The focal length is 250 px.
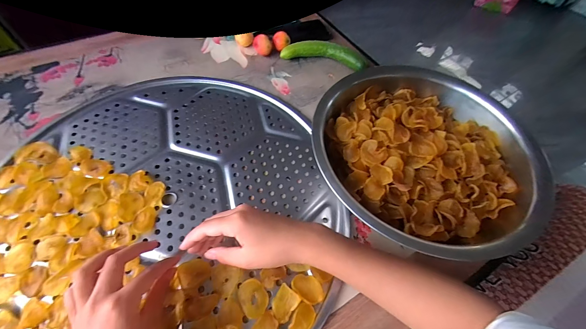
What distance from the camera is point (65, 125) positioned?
0.421 metres

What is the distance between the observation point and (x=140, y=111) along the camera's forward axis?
0.442 metres

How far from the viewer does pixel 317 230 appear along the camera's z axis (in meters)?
0.281

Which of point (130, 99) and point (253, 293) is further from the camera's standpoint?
point (130, 99)

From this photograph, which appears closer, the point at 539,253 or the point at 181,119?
the point at 181,119

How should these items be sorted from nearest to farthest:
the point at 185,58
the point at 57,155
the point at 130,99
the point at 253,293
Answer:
the point at 253,293, the point at 57,155, the point at 130,99, the point at 185,58

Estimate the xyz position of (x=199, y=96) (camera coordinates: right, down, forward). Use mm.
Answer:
(-180, -131, 477)

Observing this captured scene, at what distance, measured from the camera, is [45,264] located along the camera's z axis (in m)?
0.305

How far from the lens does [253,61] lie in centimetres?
55.3

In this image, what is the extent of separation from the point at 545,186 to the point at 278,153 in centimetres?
36.4

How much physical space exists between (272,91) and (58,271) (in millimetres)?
417

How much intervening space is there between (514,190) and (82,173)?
2.037ft

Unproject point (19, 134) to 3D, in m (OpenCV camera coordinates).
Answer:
(-0.452, -0.050, 0.411)

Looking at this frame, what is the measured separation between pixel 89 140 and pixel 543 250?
0.935 metres

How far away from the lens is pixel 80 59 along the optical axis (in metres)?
0.520

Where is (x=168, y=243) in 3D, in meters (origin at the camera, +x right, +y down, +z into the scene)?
(-0.166, 0.105, 0.331)

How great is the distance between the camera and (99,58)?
1.720ft

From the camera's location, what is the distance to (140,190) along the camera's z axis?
36.3 centimetres

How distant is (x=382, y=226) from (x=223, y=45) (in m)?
0.525

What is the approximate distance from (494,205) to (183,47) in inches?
25.59

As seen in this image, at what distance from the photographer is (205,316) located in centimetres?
28.9

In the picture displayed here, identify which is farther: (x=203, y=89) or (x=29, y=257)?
(x=203, y=89)

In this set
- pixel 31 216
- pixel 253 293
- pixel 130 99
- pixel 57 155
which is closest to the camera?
pixel 253 293
